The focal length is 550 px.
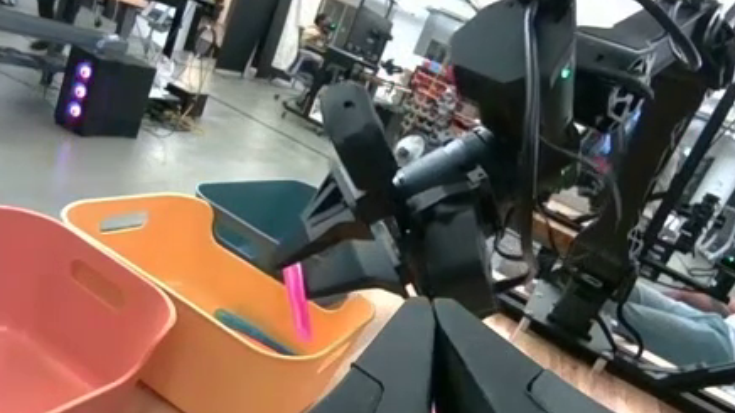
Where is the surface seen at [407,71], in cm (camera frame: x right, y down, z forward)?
(35.3, -117.9, 485.8)

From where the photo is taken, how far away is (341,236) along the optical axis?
0.341 m

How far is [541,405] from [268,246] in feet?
1.344

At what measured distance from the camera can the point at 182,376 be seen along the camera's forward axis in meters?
0.327

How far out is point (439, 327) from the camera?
90 mm

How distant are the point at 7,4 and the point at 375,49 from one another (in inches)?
106.79

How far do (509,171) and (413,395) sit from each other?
0.286 m

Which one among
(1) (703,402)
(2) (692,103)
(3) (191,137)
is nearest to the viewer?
(2) (692,103)

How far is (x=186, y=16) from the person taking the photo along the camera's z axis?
156.80 inches

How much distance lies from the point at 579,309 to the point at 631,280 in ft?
0.251

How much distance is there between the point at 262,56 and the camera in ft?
16.089

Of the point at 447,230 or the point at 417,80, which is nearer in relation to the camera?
the point at 447,230

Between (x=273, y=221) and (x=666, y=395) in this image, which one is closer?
(x=273, y=221)

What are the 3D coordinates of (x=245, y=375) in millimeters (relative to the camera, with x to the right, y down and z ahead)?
(-69, 95, 306)

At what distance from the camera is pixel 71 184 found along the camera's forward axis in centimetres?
266.1

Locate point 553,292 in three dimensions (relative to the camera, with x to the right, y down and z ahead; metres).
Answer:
(0.285, 0.132, 0.819)

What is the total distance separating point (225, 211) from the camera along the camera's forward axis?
472mm

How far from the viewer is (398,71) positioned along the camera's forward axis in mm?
4879

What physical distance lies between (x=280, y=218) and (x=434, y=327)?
1.849ft

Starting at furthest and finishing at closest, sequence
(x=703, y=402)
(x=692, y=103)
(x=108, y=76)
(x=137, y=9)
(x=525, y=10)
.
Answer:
1. (x=137, y=9)
2. (x=108, y=76)
3. (x=703, y=402)
4. (x=692, y=103)
5. (x=525, y=10)

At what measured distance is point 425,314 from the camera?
0.313 ft

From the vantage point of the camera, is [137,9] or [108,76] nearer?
[108,76]

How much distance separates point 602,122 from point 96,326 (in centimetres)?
33.6
